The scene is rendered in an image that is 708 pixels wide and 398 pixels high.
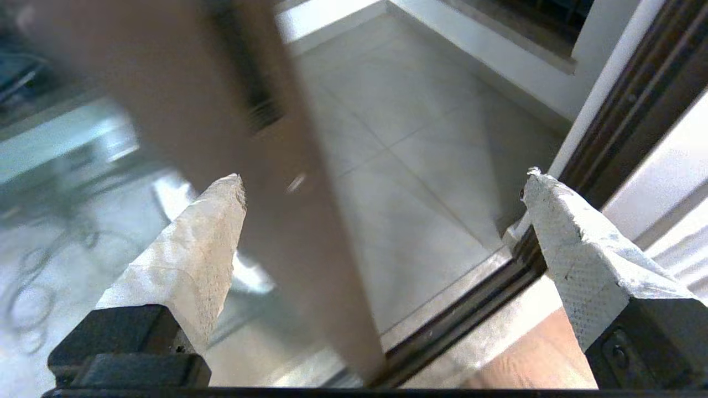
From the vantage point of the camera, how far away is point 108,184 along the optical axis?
1660 mm

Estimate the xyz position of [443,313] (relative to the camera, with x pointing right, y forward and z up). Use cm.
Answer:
(30.6, 121.8, -37.3)

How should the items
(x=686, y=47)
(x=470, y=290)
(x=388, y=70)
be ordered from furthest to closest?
(x=388, y=70) > (x=470, y=290) > (x=686, y=47)

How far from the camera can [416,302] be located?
1.272m

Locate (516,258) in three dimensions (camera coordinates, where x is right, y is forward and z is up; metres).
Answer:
(0.578, 1.274, -0.195)

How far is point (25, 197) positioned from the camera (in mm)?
1669

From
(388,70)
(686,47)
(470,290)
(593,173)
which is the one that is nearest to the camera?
(686,47)

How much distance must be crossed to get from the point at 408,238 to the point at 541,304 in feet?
1.633

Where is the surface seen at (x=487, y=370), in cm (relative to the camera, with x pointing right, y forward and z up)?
(40.7, 108.6, -50.6)

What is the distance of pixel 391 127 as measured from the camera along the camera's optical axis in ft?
5.427

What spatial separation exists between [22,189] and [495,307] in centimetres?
212.6

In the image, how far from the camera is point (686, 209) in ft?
2.321

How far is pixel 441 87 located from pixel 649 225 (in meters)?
1.147

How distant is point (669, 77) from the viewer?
54.7 centimetres

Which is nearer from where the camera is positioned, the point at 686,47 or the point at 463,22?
the point at 686,47

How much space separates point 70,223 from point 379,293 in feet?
4.563

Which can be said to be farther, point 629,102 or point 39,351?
point 39,351

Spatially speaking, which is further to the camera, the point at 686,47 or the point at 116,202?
the point at 116,202

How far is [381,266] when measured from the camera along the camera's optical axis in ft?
4.403

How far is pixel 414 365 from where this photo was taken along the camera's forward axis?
43.91 inches

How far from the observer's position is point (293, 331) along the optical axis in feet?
4.078

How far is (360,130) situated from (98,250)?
1242mm

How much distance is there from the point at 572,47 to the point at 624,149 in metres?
0.897
